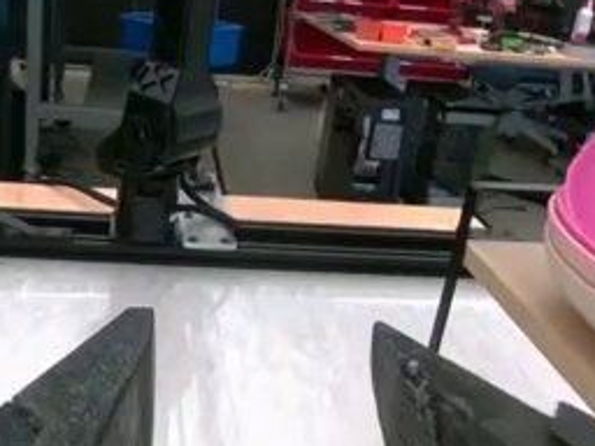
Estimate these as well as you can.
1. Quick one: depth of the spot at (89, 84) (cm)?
302 cm
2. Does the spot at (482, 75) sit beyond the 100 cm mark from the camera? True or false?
True
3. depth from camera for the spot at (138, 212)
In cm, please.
65 cm
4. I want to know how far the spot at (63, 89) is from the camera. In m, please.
2.94 m
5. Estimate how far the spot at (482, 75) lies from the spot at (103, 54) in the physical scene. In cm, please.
165 cm
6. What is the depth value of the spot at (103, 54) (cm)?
336 cm
